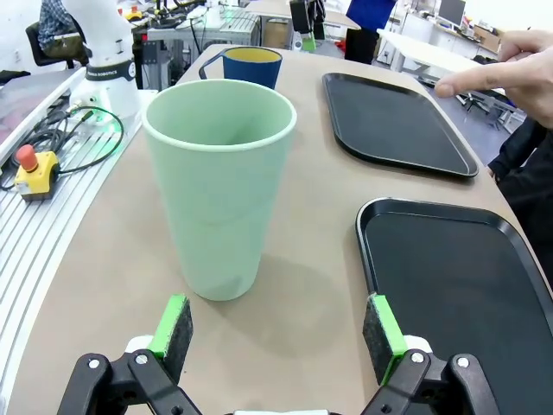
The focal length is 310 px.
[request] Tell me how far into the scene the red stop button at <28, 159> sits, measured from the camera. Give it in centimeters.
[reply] 42.9 centimeters
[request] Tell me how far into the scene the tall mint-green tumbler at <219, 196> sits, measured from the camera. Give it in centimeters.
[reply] 16.2 centimeters
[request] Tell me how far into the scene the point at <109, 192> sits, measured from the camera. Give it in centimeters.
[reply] 33.3 centimeters
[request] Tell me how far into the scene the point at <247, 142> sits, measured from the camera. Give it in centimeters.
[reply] 22.4 centimeters
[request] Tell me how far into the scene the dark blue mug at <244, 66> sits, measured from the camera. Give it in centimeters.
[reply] 35.2 centimeters
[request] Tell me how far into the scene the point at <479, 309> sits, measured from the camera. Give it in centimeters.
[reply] 27.2 centimeters
